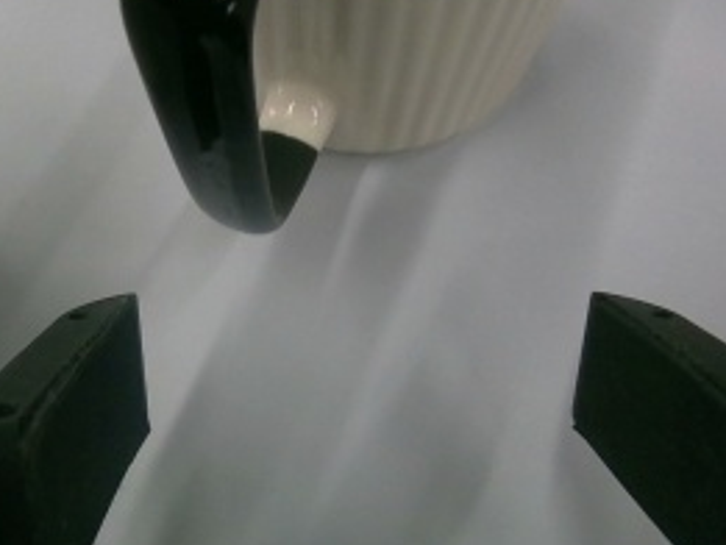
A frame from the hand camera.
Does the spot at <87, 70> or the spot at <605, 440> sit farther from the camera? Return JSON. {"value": "spot at <87, 70>"}
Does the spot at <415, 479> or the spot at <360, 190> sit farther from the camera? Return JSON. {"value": "spot at <360, 190>"}
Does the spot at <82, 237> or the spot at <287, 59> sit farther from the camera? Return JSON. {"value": "spot at <82, 237>"}
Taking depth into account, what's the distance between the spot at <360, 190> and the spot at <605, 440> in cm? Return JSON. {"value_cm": 7.6}
